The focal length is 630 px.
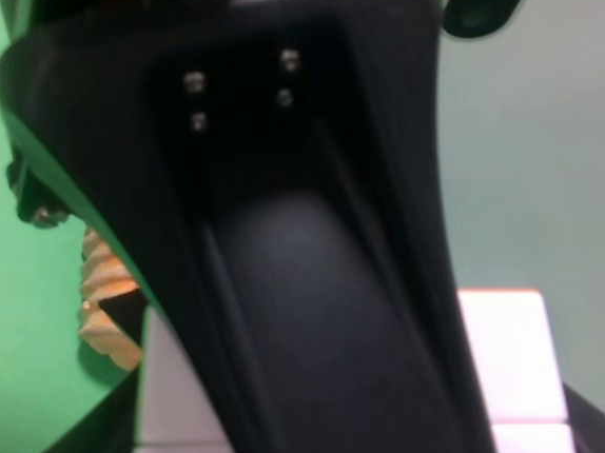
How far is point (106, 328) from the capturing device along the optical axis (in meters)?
0.303

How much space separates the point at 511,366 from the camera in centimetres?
9.4

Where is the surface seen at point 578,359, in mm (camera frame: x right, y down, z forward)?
(199, 96, 464)

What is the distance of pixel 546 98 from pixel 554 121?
16 millimetres

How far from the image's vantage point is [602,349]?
17.60 inches

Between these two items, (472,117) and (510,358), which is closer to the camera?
(510,358)

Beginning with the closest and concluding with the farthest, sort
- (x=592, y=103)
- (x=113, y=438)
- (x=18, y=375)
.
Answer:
(x=113, y=438)
(x=18, y=375)
(x=592, y=103)

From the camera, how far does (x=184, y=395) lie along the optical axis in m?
0.090

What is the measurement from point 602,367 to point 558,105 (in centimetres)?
18.9

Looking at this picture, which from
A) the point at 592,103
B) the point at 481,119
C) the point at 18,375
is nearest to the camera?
the point at 18,375

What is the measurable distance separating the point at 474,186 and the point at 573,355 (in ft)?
0.463

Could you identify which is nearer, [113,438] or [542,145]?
[113,438]

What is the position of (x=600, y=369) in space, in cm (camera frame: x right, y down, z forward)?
(21.0, 10.1, 45.5)

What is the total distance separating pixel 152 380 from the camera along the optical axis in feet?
0.299

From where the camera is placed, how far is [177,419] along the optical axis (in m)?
0.089

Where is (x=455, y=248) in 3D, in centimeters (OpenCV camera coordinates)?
(11.9, 1.7, 49.6)

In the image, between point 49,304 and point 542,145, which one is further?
point 542,145

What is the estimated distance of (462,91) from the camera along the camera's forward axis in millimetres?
442

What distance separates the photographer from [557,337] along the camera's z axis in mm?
468

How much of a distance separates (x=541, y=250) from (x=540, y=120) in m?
0.093

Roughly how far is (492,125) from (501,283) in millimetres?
122

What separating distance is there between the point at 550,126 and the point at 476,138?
52mm

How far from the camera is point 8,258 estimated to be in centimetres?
35.1
